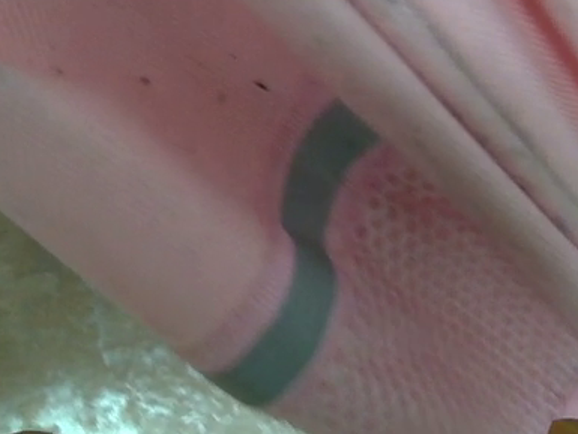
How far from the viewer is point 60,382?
114 mm

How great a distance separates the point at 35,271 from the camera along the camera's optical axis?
0.11 meters

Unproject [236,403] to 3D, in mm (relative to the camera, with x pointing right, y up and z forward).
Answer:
(-12, -41, 129)

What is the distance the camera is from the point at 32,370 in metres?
0.11

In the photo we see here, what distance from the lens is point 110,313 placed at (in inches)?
4.57

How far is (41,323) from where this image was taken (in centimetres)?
11.1

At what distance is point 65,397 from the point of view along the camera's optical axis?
0.11 metres

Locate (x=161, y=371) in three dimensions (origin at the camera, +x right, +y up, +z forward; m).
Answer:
(-0.027, -0.032, 0.121)

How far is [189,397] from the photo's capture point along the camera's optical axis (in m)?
0.12

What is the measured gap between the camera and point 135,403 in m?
0.12

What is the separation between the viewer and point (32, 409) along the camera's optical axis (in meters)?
0.11
